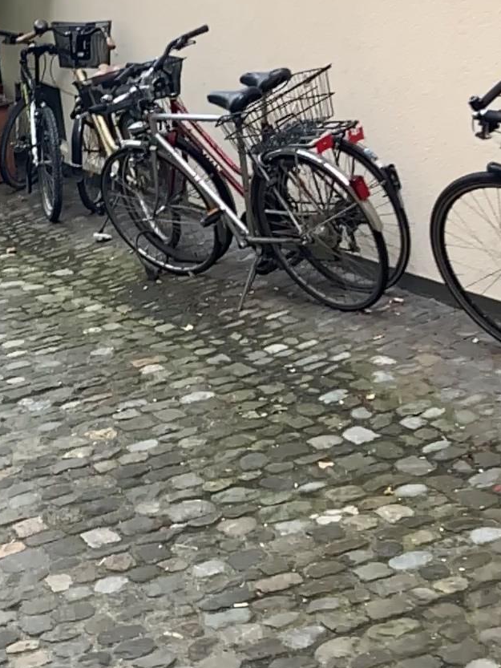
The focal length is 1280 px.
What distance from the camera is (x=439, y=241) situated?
484cm

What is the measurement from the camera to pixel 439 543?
3.25 metres

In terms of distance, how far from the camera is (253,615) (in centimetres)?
299

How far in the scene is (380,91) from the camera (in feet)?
16.1

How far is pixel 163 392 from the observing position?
4463mm

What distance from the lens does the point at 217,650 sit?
112 inches

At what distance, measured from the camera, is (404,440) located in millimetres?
3875
